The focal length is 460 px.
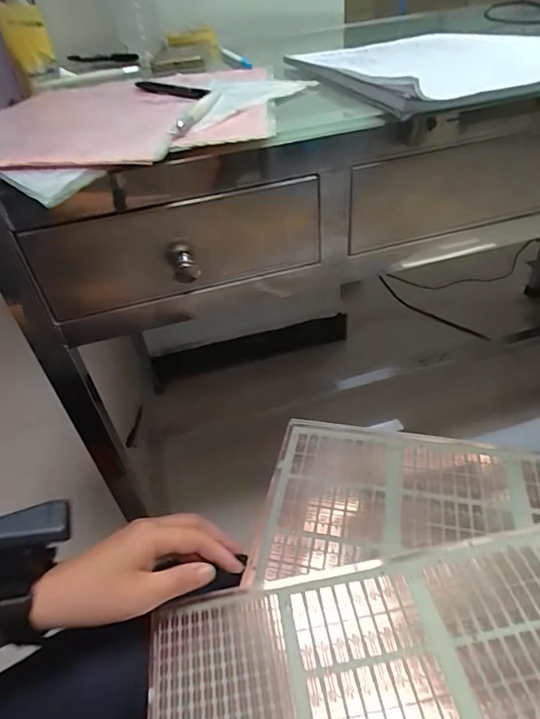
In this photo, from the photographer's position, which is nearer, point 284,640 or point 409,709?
point 409,709

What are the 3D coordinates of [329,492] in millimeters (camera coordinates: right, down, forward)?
(58, 129, 448)

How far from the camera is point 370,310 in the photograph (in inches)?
54.00

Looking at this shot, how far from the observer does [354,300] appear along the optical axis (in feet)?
4.43

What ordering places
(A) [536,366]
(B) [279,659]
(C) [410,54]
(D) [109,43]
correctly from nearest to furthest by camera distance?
(B) [279,659], (C) [410,54], (D) [109,43], (A) [536,366]

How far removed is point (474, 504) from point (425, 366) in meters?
0.71

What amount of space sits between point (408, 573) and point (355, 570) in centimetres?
4.3

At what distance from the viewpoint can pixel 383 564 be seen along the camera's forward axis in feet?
1.27

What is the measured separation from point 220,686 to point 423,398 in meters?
0.91

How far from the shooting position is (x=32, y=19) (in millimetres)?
637

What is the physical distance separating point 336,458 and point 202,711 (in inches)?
9.55

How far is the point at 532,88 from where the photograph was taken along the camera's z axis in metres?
0.39

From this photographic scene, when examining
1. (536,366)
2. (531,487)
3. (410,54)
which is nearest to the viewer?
(531,487)

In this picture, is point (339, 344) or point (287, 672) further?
point (339, 344)

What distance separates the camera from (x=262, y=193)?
1.308 feet

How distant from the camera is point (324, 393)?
1124 millimetres

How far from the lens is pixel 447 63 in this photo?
54.0cm

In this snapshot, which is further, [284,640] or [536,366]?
[536,366]

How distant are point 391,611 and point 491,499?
143 mm

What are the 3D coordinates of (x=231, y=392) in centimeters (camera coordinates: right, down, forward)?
(-9.8, 8.2, 115.9)

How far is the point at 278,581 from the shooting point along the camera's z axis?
38.5 cm

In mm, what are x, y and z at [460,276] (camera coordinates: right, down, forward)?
(578, -251, 1403)

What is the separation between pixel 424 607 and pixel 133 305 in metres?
0.35
